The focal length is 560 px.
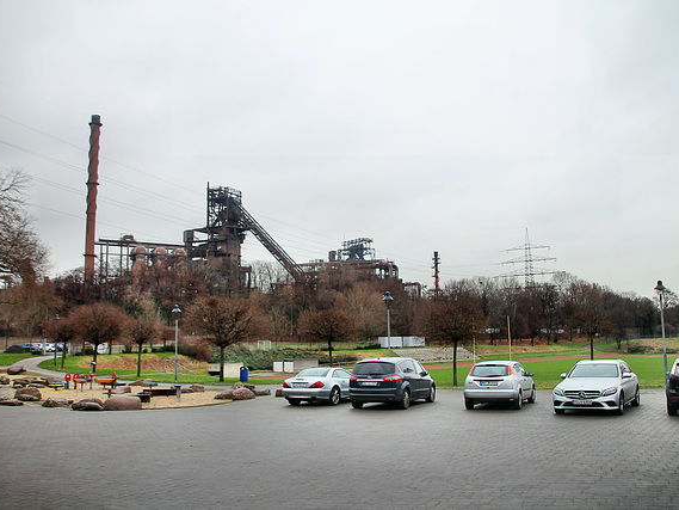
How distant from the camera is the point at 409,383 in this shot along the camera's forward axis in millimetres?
19372

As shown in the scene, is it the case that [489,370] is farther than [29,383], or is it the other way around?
[29,383]

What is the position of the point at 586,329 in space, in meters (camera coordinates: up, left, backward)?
(-5.38, -17.93, -41.01)

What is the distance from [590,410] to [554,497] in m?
10.5

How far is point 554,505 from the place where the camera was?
7.08 metres

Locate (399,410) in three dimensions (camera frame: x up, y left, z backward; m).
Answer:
(-5.24, -2.01, -18.89)

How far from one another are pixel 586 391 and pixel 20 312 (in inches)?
1531

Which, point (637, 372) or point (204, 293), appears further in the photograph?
point (204, 293)

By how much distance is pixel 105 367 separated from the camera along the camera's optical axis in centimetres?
5149

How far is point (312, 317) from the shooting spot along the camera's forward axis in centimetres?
4006

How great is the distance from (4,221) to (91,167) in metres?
45.7

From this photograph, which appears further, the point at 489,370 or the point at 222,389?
the point at 222,389

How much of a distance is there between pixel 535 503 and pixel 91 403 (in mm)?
16736

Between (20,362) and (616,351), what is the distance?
70722mm

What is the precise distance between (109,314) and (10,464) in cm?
3486

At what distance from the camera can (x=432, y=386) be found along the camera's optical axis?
21350mm

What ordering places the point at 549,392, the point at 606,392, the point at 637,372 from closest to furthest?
1. the point at 606,392
2. the point at 549,392
3. the point at 637,372

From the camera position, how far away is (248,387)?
2617 cm

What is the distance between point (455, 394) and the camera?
2426 centimetres

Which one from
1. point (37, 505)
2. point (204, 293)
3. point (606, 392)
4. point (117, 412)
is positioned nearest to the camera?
point (37, 505)

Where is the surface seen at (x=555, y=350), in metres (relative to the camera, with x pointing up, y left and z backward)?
(-13.38, -30.22, -78.95)

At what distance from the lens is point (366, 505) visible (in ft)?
23.7

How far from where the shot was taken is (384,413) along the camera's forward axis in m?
17.8
